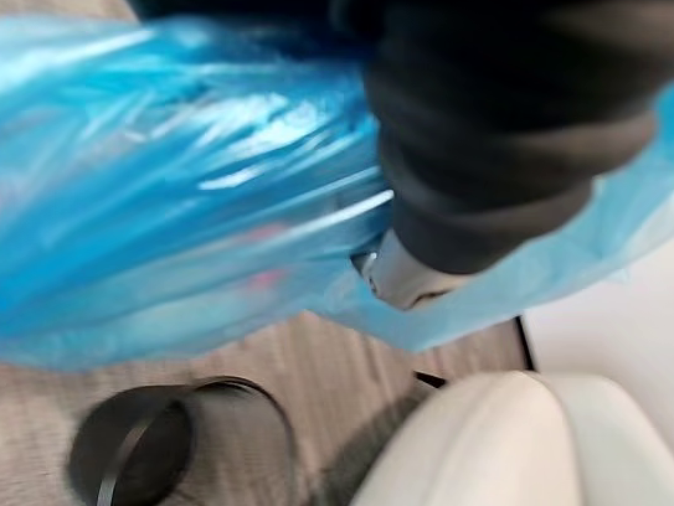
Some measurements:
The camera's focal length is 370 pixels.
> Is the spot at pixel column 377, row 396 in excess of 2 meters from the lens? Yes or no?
no
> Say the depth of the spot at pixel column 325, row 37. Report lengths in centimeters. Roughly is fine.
9 centimeters
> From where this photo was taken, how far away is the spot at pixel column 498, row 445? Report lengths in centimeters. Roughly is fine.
63 centimeters
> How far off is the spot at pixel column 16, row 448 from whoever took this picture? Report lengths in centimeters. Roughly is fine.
45 centimeters
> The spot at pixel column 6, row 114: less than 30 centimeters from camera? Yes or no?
yes
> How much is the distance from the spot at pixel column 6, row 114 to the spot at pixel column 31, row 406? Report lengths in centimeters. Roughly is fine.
52 centimeters
